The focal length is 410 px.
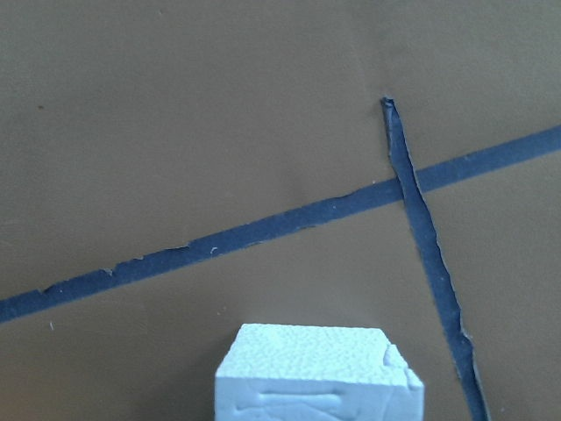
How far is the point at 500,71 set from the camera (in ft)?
0.553

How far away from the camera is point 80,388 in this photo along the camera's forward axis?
0.176m

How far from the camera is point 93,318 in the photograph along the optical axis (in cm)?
17.6

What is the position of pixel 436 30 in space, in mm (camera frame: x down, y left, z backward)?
(-76, -65, -170)

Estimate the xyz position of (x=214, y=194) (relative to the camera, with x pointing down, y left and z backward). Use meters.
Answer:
(-0.008, 0.028, -0.174)

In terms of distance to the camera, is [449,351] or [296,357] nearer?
[296,357]

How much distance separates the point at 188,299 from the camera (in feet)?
0.571

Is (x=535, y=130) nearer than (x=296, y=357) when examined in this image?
No

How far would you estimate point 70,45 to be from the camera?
177 millimetres

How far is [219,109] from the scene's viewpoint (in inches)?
6.84

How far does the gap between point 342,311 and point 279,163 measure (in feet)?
0.222

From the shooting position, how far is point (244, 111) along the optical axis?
173 mm

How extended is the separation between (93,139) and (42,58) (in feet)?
0.140

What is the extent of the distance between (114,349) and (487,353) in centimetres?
15.7

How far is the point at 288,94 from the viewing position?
172mm

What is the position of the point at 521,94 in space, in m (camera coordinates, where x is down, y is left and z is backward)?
(-0.049, -0.100, -0.168)

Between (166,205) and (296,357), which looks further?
(166,205)

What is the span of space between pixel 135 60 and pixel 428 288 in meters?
0.157

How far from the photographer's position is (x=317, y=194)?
17.2 centimetres

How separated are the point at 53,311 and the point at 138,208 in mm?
59

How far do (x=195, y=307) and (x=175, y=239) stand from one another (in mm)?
30
